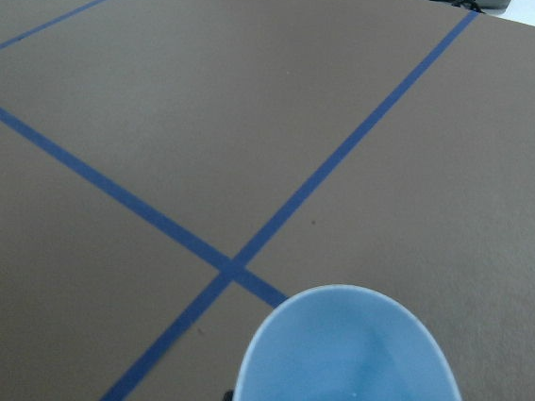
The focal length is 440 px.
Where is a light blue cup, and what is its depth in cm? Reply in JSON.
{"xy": [338, 342], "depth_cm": 17.5}
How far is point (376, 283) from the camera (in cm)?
25.3
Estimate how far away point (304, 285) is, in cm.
25.4
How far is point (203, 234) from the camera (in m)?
0.283
